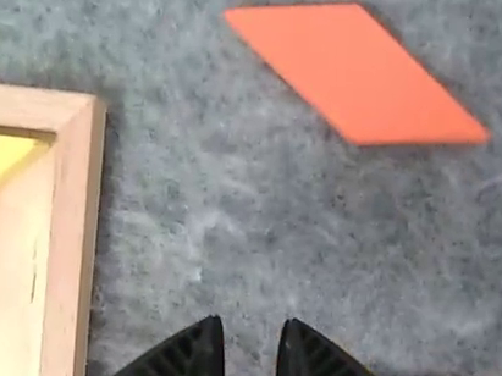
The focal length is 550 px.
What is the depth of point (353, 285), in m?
0.155
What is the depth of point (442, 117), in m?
0.141
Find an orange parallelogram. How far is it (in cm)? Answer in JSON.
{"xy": [352, 72], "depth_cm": 14.2}
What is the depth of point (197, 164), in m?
0.155
